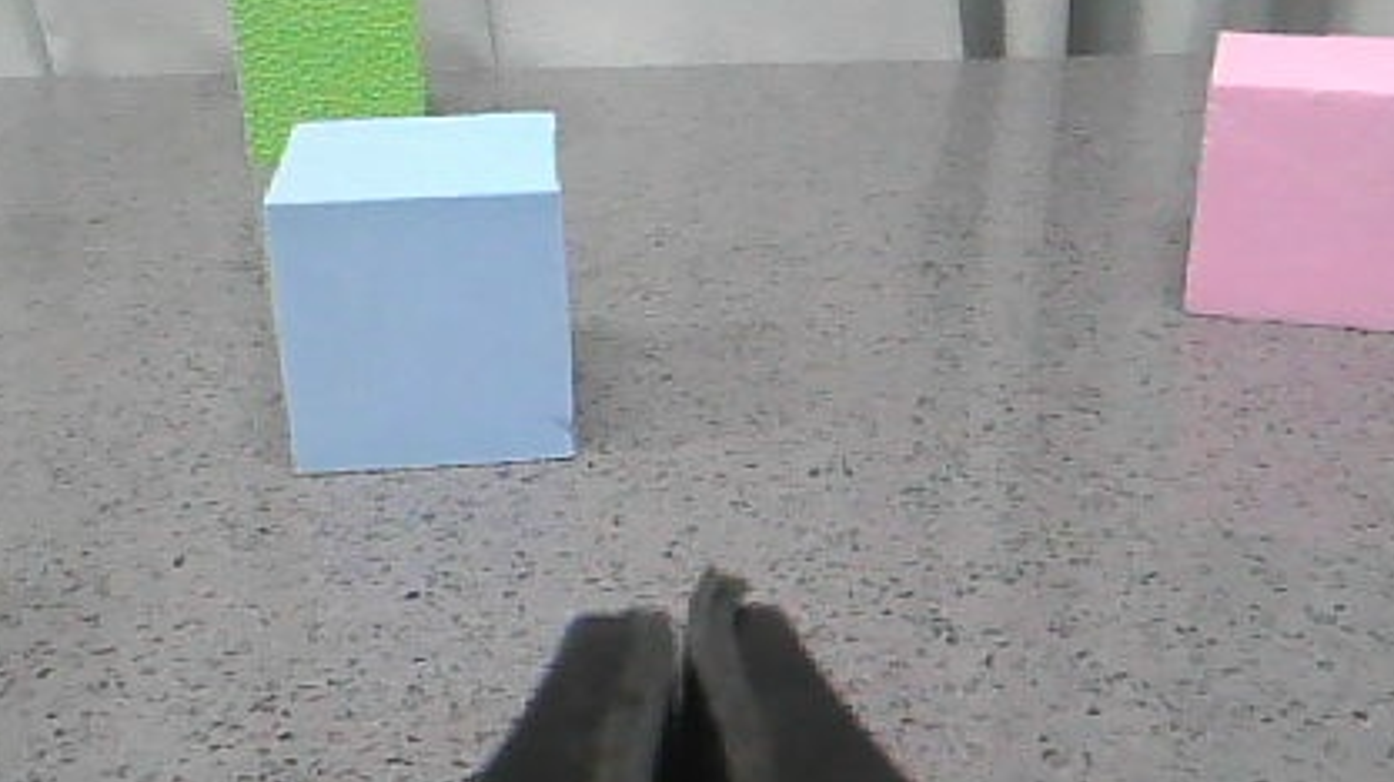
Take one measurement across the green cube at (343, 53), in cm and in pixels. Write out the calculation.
Real span ≈ 6.2 cm
Opposite edges: (237, 64), (423, 46)
Apparent span = √((423 − 237)² + (64 − 46)²) = 187 px
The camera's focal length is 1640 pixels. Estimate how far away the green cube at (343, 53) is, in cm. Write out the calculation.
Depth = focal length × real span ÷ apparent span = 1640 × 6.2 ÷ 187 = 54.4 cm
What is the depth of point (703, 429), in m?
0.365
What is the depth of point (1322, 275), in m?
0.404
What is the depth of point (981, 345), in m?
0.404
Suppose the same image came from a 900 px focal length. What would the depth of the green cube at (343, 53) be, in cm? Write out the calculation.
Depth = focal length × real span ÷ apparent span = 900 × 6.2 ÷ 187 = 29.8 cm
